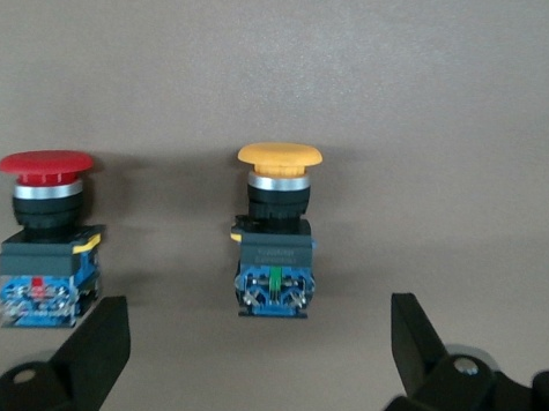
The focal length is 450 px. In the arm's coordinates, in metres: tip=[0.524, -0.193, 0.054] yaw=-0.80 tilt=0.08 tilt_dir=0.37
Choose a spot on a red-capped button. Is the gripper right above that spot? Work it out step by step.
Red-capped button: at (41, 167)
Where the gripper would land: (262, 266)
Offset right in the image ≈ -0.096 m
Offset up in the image ≈ 0.047 m
Image right, in the arm's axes = (cos(yaw), sin(yaw)) = (cos(-0.80), sin(-0.80)) = (0.697, -0.717)
Image up, in the arm's axes = (-sin(yaw), cos(yaw)) = (0.717, 0.697)
Move = offset right × image right + offset up × image up = -0.096 × (0.697, -0.717) + 0.047 × (0.717, 0.697) = (-0.033, 0.102) m
Target = tip + move = (0.524, -0.193) + (-0.033, 0.102) = (0.491, -0.091) m
Length of the move = √((-0.033)² + 0.102²) = 0.107 m
Lined up (within 0.02 m)? 0.107 ≥ 0.02, so no
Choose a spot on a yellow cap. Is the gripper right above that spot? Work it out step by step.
Yellow cap: at (277, 161)
Where the gripper would land: (262, 266)
Offset right in the image ≈ 0.008 m
Offset up in the image ≈ 0.048 m
Image right, in the arm's axes = (cos(yaw), sin(yaw)) = (cos(-0.80), sin(-0.80)) = (0.697, -0.717)
Image up, in the arm's axes = (-sin(yaw), cos(yaw)) = (0.717, 0.697)
Move = offset right × image right + offset up × image up = 0.008 × (0.697, -0.717) + 0.048 × (0.717, 0.697) = (0.040, 0.028) m
Target = tip + move = (0.524, -0.193) + (0.040, 0.028) = (0.564, -0.165) m
Length of the move = √(0.040² + 0.028²) = 0.049 m
Lined up (within 0.02 m)? 0.049 ≥ 0.02, so no
